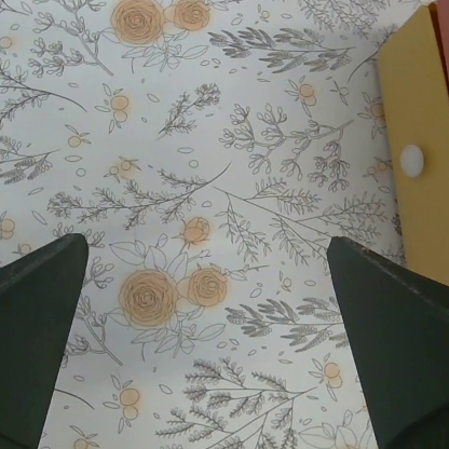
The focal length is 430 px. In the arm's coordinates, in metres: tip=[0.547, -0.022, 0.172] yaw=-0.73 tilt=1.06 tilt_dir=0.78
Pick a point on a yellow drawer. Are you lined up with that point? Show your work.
Yellow drawer: at (436, 230)
Going straight down, the gripper lands at: (187, 258)
Gap right in the picture ≈ 0.155 m
Gap up in the picture ≈ 0.018 m
Picture right, in the arm's axes = (cos(yaw), sin(yaw)) = (cos(-0.73), sin(-0.73)) = (0.745, -0.667)
Picture up, in the arm's axes = (-sin(yaw), cos(yaw)) = (0.667, 0.745)
Move = gap right × picture right + gap up × picture up = 0.155 × (0.745, -0.667) + 0.018 × (0.667, 0.745) = (0.127, -0.090) m
New position = tip + move = (0.547, -0.022) + (0.127, -0.090) = (0.674, -0.112) m
Length of the move = √(0.127² + (-0.090)²) = 0.156 m
Lined up (within 0.02 m)? 0.156 ≥ 0.02, so no
